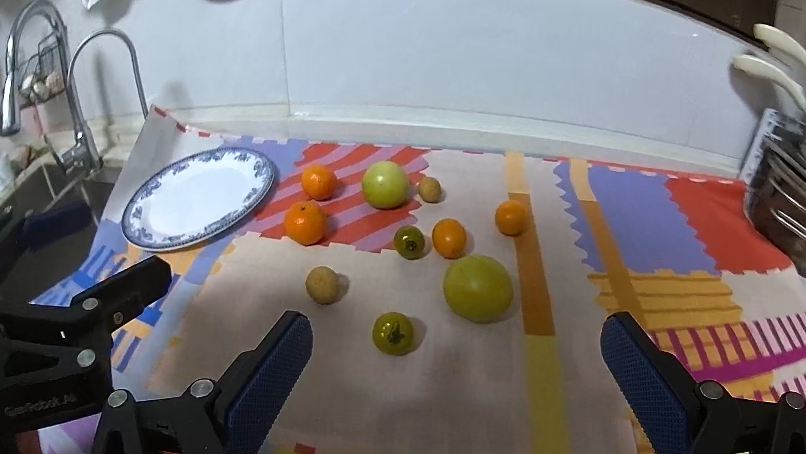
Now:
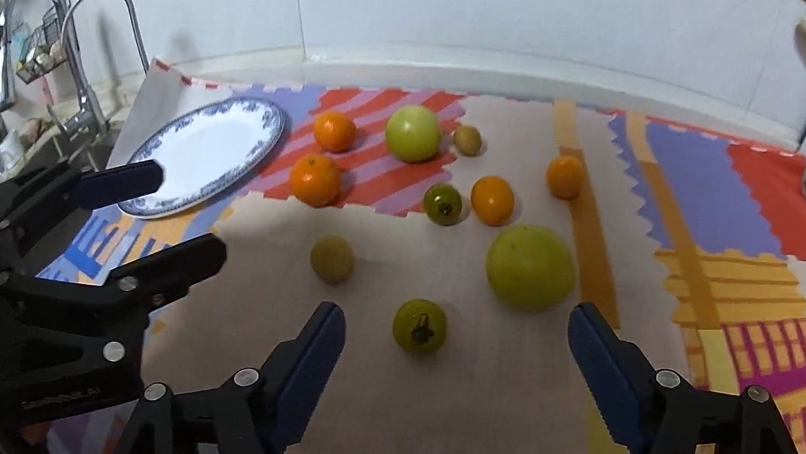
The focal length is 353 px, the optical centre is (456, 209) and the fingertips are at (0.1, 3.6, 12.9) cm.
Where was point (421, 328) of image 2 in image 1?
[394, 333]
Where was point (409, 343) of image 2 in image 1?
[385, 345]
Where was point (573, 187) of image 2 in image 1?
[517, 226]
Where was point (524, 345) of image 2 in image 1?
[475, 347]
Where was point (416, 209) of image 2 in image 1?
[388, 247]
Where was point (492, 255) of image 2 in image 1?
[446, 279]
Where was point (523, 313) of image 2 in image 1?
[474, 324]
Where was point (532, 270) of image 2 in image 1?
[478, 289]
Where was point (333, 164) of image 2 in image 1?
[320, 210]
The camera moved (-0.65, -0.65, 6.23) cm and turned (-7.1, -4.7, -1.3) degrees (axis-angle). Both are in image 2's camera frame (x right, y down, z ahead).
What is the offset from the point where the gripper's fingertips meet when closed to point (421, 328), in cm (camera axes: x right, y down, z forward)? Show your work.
In image 1: (394, 333)
Lens distortion: small
Without the rotation = (394, 333) rotated by (7.1, 4.7, 1.3) degrees = (423, 284)
Shift in y = 284 − 328 = -44 px
Pixels from centre = 284 − 209 = 75 px
Depth = (focal length × move down − pixels from centre × move ahead) ÷ shift = (353 × (-0.65) − 75 × 6.23) ÷ (-44) = (-229.45 − 467.25) ÷ (-44) = -696.7 ÷ (-44) = 15.8 cm
Right of the camera ≈ -1.6 cm
Down from the camera ≈ 5.5 cm
From the fingertips = (right, down, depth) − fingertips = (-1.6, 5.5, 15.8) − (0.1, 3.6, 12.9) = (-1.7, 1.9, 2.9) cm
Between the fingers? no
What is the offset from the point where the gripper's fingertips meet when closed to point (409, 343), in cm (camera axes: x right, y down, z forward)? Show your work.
In image 1: (385, 345)
Lens distortion: too large to triangulate
Depth ≈ 16.7 cm
Right of the camera ≈ -2.4 cm
Down from the camera ≈ 6.7 cm
From the fingertips = (right, down, depth) − fingertips = (-2.4, 6.7, 16.7) − (0.1, 3.6, 12.9) = (-2.5, 3.1, 3.8) cm
Between the fingers? no
